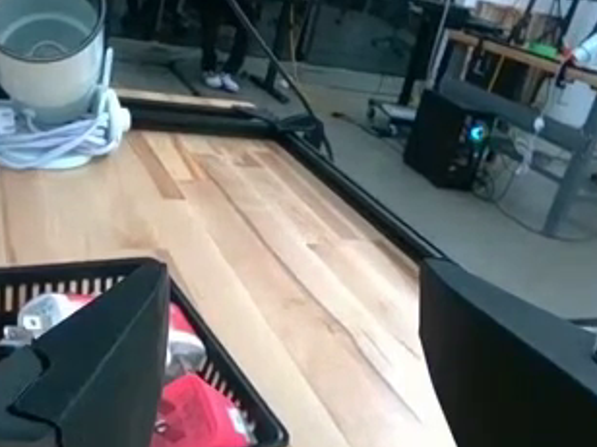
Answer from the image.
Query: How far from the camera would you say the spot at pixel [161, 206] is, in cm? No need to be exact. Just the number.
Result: 57
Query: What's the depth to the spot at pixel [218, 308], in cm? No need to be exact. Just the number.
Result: 44
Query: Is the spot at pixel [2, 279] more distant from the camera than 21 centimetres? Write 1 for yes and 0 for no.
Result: 1
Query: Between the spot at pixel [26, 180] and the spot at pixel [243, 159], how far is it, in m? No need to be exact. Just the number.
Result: 0.27
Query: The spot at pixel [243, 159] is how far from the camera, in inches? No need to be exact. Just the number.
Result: 30
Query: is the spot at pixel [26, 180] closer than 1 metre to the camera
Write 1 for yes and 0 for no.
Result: 1
